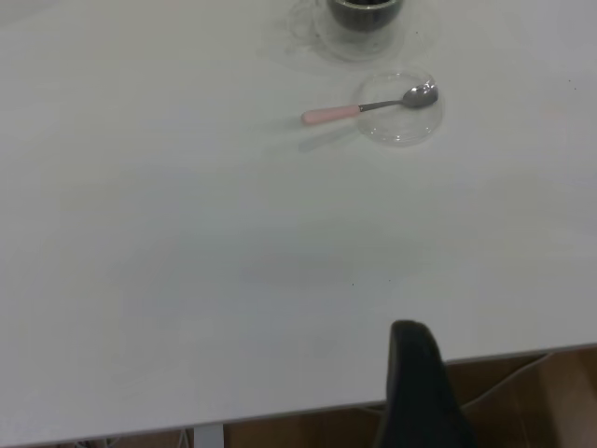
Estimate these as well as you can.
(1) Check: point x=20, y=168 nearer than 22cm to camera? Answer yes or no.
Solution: No
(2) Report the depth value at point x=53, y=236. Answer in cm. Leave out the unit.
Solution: 51.0
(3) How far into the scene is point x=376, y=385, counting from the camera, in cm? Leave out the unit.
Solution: 44.6
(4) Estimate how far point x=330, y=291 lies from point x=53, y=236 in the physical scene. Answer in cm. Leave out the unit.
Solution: 25.0
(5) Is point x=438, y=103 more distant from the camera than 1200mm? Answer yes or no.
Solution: No
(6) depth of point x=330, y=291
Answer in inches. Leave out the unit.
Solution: 18.9
